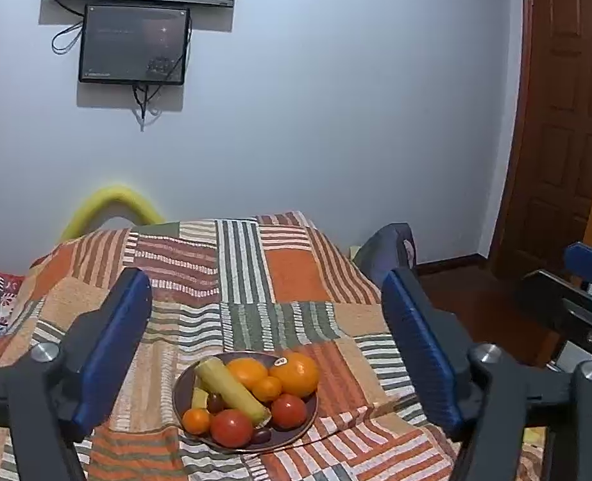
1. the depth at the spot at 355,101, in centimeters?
167.3 centimeters.
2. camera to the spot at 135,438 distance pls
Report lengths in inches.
16.7 inches.
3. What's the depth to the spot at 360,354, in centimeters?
63.6 centimeters.
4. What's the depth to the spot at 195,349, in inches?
24.2 inches.
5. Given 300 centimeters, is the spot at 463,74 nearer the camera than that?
Yes.
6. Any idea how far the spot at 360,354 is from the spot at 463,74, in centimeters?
181.2 centimeters.
